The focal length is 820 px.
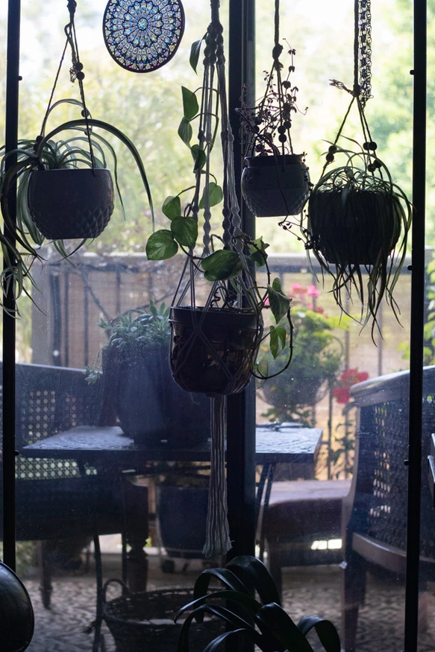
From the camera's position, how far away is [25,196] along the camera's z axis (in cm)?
178

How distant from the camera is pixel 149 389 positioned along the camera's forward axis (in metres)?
2.11

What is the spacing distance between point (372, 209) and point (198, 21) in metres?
0.81

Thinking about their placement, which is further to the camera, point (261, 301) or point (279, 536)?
point (279, 536)

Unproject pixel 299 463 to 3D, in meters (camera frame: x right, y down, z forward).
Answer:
(0.22, 0.36, 2.15)

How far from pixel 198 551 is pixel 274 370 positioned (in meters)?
0.52

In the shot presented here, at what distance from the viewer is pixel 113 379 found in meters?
2.12

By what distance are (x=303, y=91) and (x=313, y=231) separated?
1.85ft

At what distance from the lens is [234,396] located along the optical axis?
2.08m

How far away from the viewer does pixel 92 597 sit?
7.18 feet

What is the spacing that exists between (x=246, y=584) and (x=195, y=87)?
4.19 feet

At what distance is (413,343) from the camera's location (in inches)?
73.0

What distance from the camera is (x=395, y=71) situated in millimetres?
2097

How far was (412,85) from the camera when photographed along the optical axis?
2.03m

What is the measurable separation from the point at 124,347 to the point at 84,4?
0.91 metres

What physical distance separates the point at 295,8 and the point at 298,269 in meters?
0.67

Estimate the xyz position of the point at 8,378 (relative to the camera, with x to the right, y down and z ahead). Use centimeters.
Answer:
(-49, 12, 192)

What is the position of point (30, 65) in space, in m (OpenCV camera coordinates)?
(-0.49, -0.69, 2.17)

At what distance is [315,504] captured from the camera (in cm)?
215

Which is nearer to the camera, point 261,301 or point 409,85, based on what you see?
point 261,301
